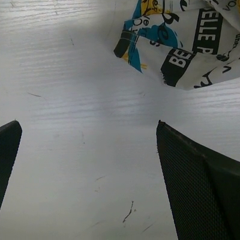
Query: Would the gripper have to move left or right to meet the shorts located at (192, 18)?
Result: Right.
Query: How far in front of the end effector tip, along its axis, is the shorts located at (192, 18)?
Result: Approximately 10.3 centimetres.
